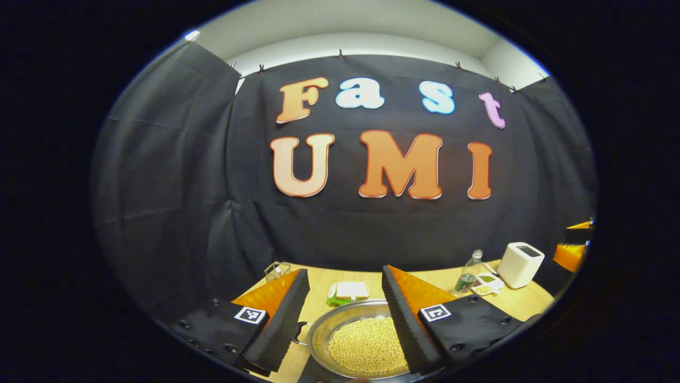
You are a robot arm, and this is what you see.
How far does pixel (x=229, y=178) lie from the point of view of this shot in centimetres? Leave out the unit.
67.0
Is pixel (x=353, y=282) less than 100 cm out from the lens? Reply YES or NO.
YES.
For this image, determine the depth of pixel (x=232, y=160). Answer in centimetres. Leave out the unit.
68.1
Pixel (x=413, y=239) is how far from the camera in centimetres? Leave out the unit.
62.4
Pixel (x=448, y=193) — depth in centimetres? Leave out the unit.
57.1
